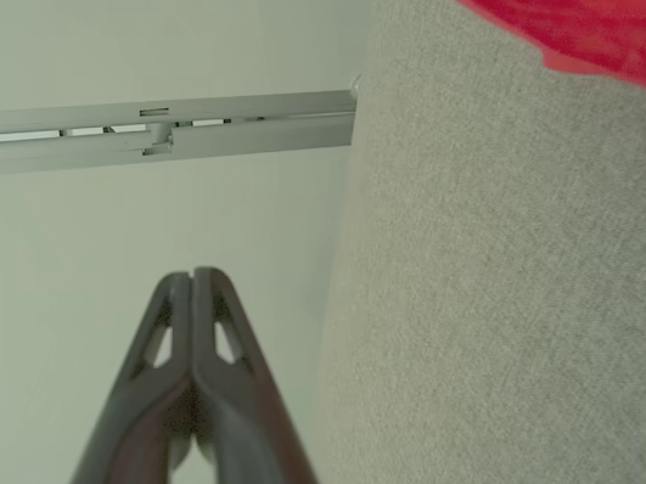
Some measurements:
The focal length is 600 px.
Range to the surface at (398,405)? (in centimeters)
35.6
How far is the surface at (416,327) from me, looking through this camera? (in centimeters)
33.1
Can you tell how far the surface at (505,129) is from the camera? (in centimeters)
25.2
